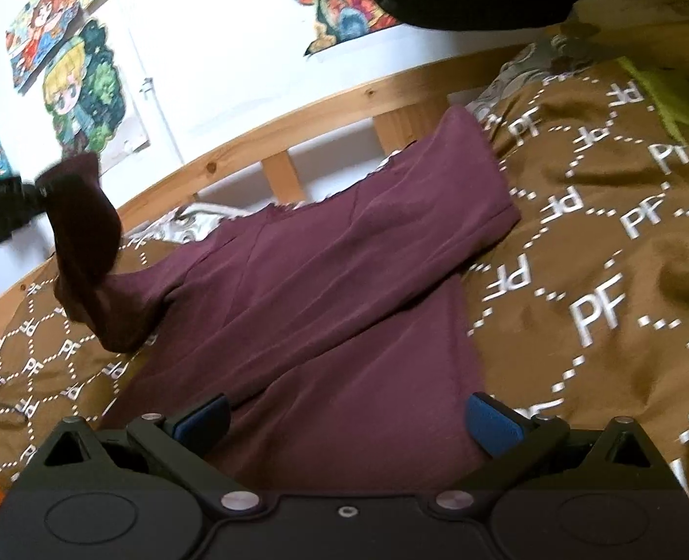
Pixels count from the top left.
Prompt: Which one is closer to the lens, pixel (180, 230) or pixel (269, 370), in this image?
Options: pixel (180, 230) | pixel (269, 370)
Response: pixel (269, 370)

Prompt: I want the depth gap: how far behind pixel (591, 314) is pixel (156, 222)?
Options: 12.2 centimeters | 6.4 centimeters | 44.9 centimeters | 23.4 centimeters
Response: 44.9 centimeters

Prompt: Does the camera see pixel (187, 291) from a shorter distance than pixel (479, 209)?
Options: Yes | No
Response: No

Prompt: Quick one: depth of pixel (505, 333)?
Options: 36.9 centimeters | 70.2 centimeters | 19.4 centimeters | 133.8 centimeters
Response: 19.4 centimeters

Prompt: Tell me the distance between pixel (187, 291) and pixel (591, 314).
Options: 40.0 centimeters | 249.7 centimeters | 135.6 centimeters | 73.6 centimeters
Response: 40.0 centimeters

